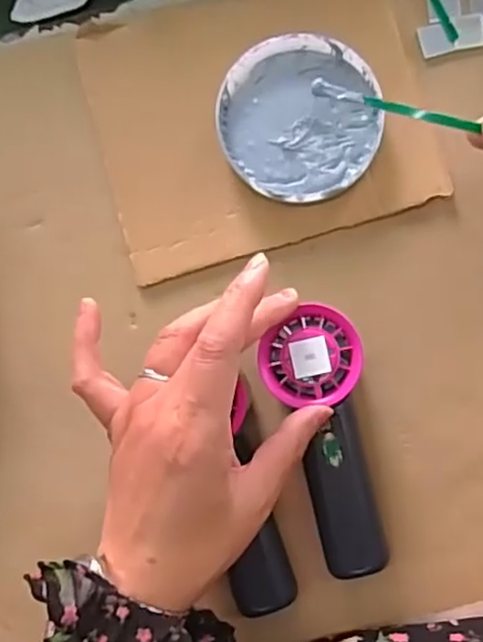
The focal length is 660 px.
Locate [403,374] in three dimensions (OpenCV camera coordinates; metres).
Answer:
(0.099, 0.033, 0.398)

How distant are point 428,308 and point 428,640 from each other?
19.2 cm

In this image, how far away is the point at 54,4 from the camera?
0.47 meters

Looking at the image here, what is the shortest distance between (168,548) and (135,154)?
257 millimetres

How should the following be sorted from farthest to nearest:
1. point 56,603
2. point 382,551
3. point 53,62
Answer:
point 53,62 → point 382,551 → point 56,603

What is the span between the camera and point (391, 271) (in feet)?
1.35

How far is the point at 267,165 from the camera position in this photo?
1.378 feet

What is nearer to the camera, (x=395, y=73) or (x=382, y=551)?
(x=382, y=551)

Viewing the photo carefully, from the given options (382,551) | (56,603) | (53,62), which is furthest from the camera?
(53,62)

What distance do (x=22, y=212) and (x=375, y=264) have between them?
9.00 inches

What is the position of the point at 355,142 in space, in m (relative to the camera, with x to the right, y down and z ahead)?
(0.073, -0.111, 0.424)

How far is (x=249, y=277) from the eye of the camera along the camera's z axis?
12.43 inches

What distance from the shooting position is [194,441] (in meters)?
0.29

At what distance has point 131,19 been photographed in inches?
18.13

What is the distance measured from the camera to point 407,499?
38.8 centimetres

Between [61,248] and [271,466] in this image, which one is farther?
[61,248]

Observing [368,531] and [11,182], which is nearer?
[368,531]

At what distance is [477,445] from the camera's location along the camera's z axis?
15.31 inches

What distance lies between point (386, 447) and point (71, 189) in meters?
0.26

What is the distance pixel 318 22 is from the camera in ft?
1.45

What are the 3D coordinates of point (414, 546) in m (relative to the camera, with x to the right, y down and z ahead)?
(0.104, 0.137, 0.383)

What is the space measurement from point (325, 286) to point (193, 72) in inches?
6.36

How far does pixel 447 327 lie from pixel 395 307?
34 millimetres
